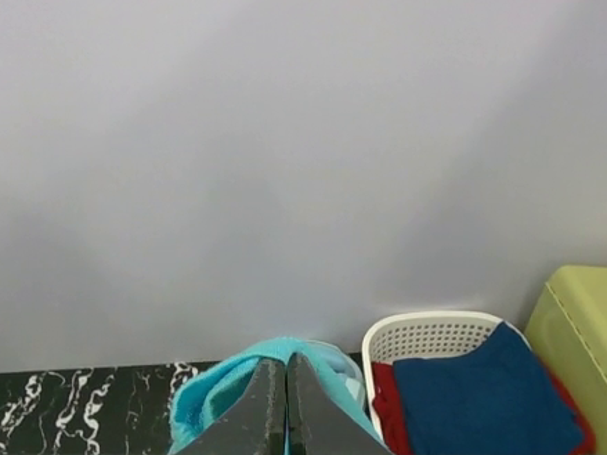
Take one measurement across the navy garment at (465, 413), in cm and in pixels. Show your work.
Actual span ≈ 19.0 cm
Edges: (410, 433), (551, 384)
Span in pixels = √((551 - 410)² + (433 - 384)²) = 149 px
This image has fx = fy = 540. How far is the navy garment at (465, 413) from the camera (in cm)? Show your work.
Distance = focal length × actual span / span in pixels = 540 × 19.0 / 149 = 68.9 cm
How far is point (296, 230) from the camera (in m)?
0.701
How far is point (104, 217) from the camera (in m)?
0.667
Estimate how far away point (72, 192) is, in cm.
63.8
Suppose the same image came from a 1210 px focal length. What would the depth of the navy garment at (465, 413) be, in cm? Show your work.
Distance = focal length × actual span / span in pixels = 1210 × 19.0 / 149 = 154.3 cm
